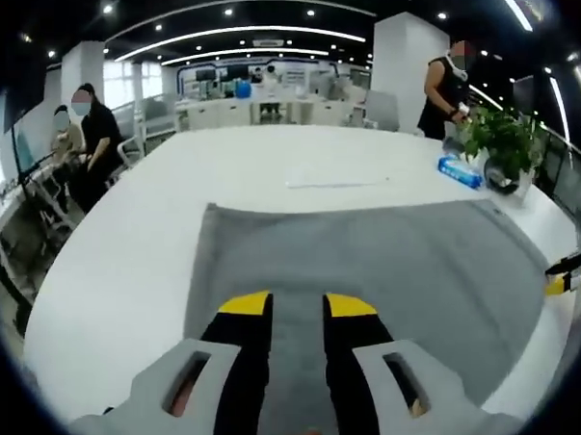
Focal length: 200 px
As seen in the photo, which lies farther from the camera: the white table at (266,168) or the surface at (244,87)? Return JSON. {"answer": "surface at (244,87)"}
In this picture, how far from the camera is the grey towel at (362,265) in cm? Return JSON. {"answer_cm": 23.6}
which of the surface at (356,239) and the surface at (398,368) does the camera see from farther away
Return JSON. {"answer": "surface at (356,239)"}
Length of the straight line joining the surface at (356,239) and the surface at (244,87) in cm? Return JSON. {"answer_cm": 291.9}
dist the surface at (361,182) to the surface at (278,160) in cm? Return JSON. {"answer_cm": 21.4}
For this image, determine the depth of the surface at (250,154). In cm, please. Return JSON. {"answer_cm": 53.9}
